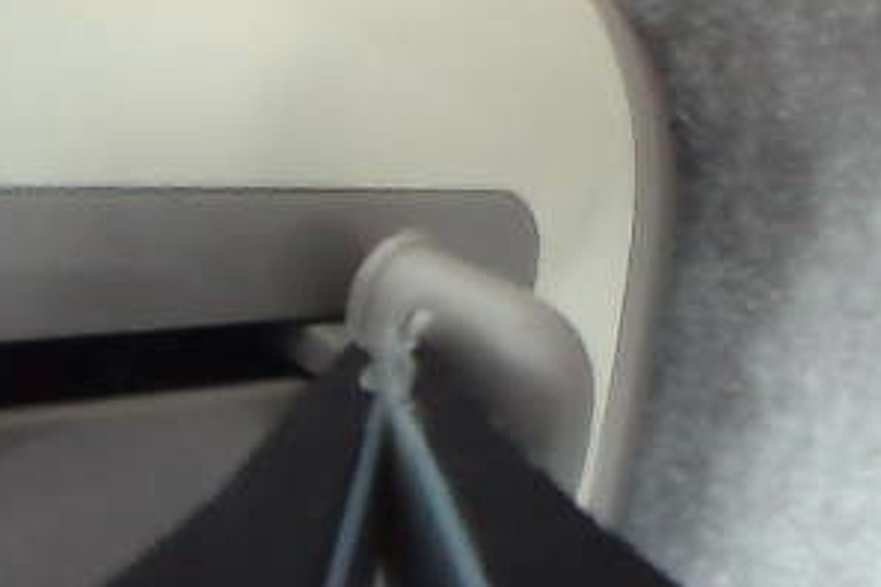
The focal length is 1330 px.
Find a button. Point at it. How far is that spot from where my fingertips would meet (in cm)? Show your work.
Where the fingertips would meet: at (413, 369), depth ≈ 13.4 cm
Button: at (452, 321), depth ≈ 13.8 cm
Forward = object depth - fingertip depth = 13.8 - 13.4 = 0.4 cm
Right of the fingertips ≈ 0.4 cm
Down from the fingertips ≈ -0.4 cm
Total distance = √(forward² + right² + down²) = √(0.4² + 0.4² + (-0.4)²) = 0.7 cm
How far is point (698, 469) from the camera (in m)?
0.202
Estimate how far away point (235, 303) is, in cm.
13.6
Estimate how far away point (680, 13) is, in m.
0.204
